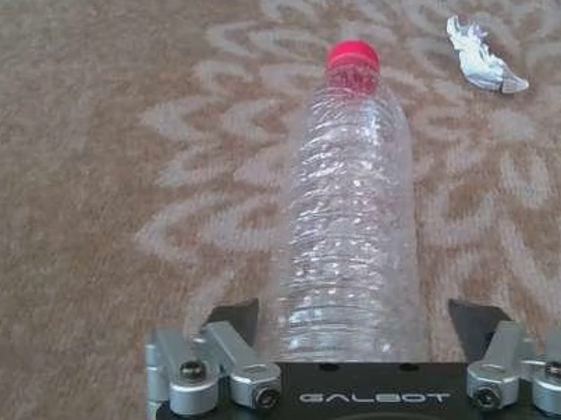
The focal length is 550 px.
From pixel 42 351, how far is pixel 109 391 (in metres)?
0.038

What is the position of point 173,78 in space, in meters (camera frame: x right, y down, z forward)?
(-0.071, -0.088, 0.369)

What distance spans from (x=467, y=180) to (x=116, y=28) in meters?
0.280

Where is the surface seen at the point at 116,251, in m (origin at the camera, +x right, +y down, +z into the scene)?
(-0.081, 0.020, 0.280)

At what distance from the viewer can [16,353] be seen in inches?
9.76

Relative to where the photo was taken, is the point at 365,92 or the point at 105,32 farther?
the point at 105,32

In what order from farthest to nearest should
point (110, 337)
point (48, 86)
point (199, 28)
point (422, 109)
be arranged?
point (199, 28), point (48, 86), point (422, 109), point (110, 337)

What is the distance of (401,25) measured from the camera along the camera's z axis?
398 mm

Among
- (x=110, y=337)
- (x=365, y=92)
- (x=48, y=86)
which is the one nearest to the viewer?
(x=110, y=337)

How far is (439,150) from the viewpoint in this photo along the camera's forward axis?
31.2cm

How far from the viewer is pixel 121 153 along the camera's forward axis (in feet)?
1.066

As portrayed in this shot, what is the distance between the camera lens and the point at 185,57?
1.261 ft

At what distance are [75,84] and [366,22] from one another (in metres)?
0.211

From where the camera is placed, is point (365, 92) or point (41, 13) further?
point (41, 13)

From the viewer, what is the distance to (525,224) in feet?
0.903

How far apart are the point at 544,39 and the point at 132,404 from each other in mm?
358

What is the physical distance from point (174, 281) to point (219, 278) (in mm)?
21

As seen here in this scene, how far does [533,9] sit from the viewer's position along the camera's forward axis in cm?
40.6

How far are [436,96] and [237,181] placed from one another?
0.468 ft

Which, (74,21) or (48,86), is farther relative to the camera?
(74,21)

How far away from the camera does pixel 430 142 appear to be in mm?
318

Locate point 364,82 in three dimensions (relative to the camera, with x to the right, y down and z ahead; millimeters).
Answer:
(46, -71, 298)

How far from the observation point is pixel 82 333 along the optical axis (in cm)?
25.2
